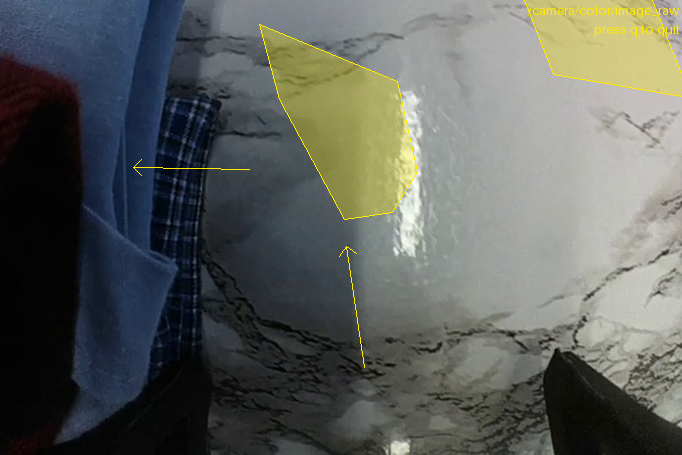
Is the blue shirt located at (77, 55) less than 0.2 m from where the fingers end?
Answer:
Yes
